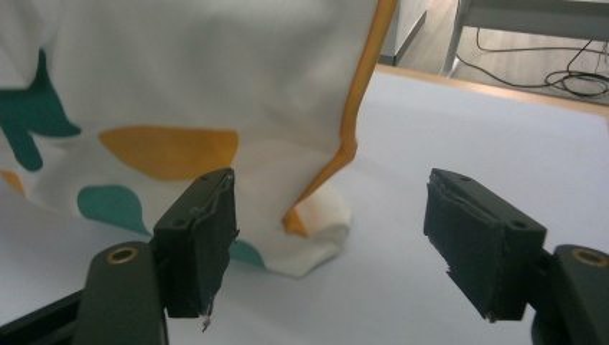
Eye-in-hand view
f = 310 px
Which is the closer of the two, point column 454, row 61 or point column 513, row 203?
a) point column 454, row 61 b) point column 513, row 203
b
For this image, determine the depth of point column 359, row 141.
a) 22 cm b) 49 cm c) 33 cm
c
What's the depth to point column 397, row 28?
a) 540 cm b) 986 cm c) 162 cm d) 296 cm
c
